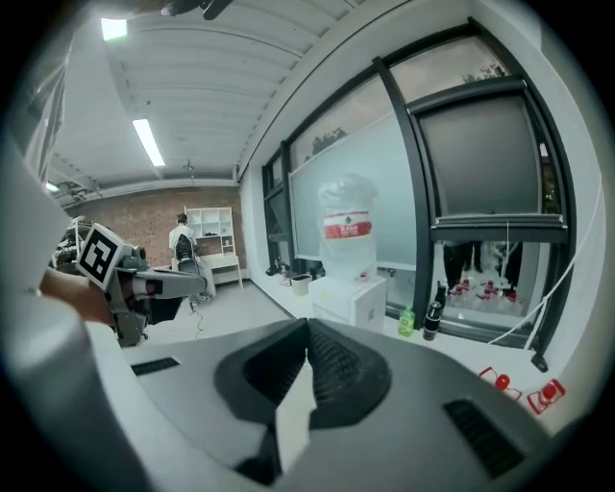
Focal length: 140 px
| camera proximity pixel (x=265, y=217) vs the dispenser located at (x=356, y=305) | The dispenser located at (x=356, y=305) |
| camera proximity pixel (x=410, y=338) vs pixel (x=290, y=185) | Pixel (x=410, y=338) |
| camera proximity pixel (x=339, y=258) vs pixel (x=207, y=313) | Pixel (x=339, y=258) |
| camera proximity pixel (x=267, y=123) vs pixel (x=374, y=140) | Pixel (x=374, y=140) |
